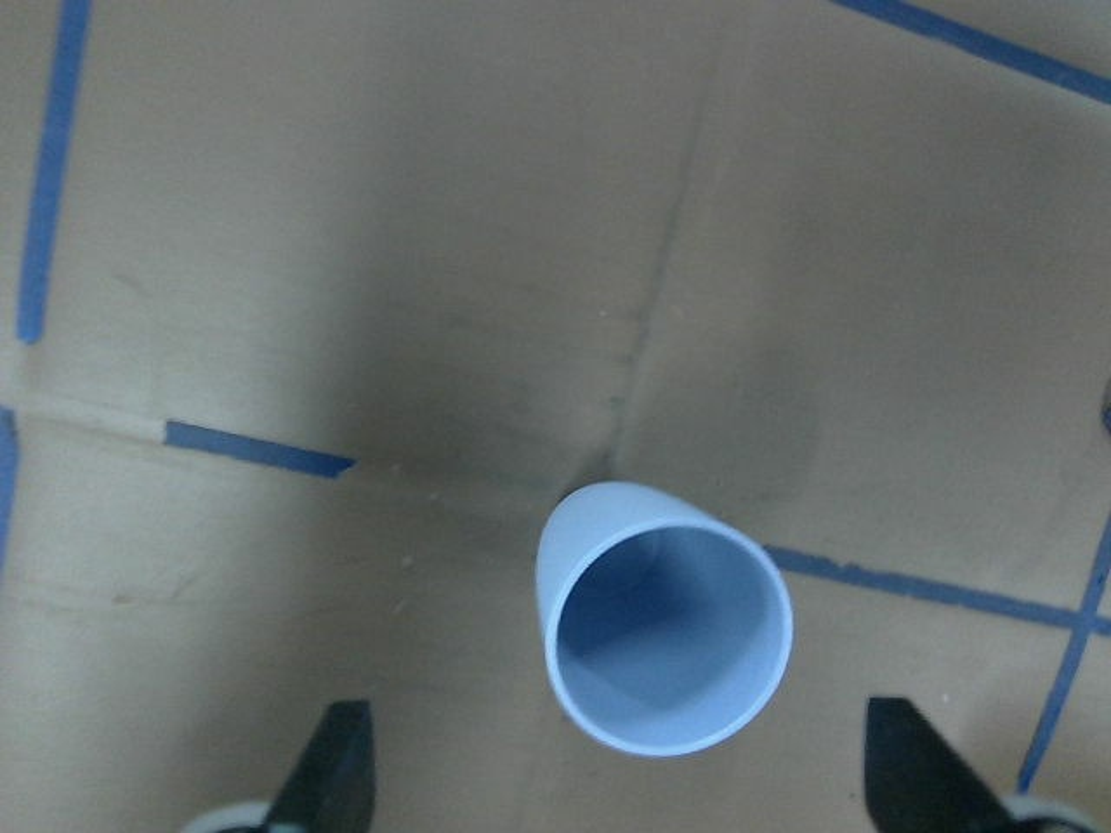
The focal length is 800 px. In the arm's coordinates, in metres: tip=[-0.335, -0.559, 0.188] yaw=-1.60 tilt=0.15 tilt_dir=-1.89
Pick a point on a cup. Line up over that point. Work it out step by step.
Cup: at (665, 608)
Going straight down, the gripper lands at: (563, 571)
Error right in the image ≈ 0.052 m
Error up in the image ≈ -0.043 m
Image right, in the arm's axes = (cos(yaw), sin(yaw)) = (cos(-1.60), sin(-1.60)) = (-0.029, -1.000)
Image up, in the arm's axes = (-sin(yaw), cos(yaw)) = (1.000, -0.029)
Move = error right · image right + error up · image up = 0.052 · (-0.029, -1.000) + (-0.043) · (1.000, -0.029) = (-0.045, -0.051) m
Goal = tip + move = (-0.335, -0.559) + (-0.045, -0.051) = (-0.380, -0.610) m
Length of the move = √((-0.045)² + (-0.051)²) = 0.068 m
Lined up to begin with (within 0.02 m)? 0.068 ≥ 0.02, so no
